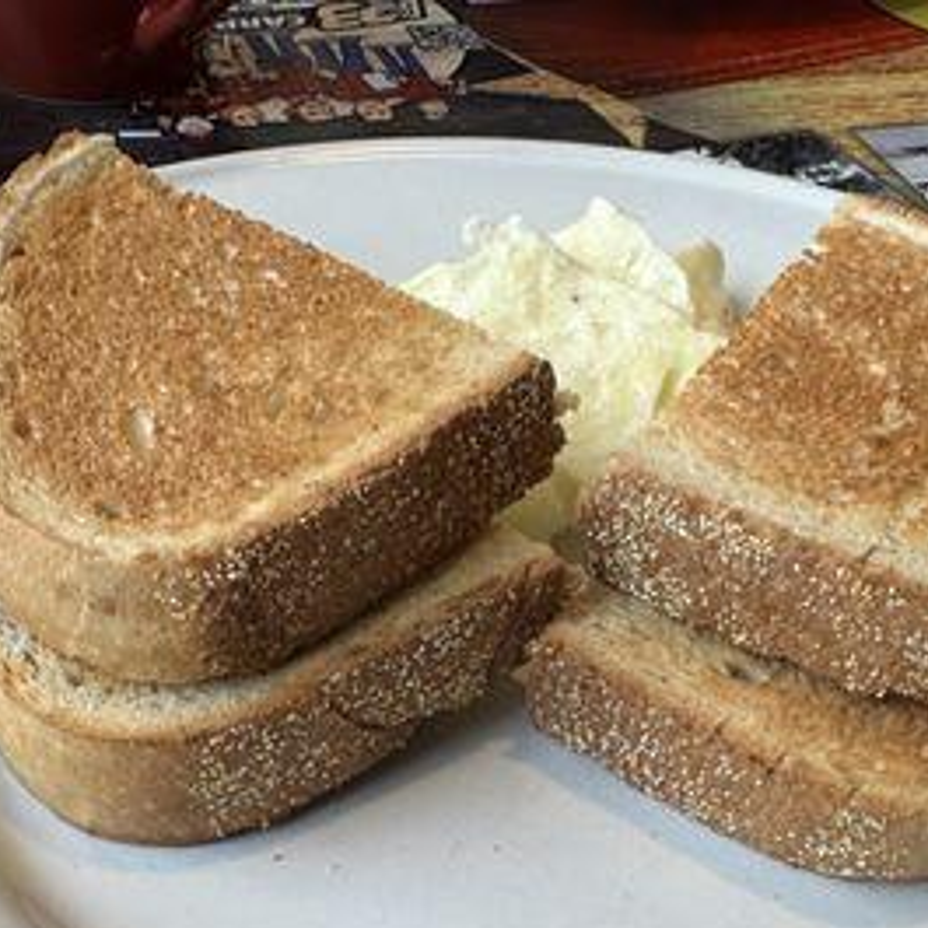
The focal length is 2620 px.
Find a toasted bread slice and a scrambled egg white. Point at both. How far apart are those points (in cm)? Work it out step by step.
Toasted bread slice: at (204, 425), depth ≈ 42.4 cm
Scrambled egg white: at (586, 330), depth ≈ 46.3 cm
Offset in the image plane ≈ 6.5 cm
Depth offset = 46.3 − 42.4 = 3.9 cm
Straight-line distance = √(offset in the image plane² + depth offset²) = √(6.5² + 3.9²) = 7.6 cm
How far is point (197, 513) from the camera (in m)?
0.411
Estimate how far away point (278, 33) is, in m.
0.666
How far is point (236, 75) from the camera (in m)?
0.645
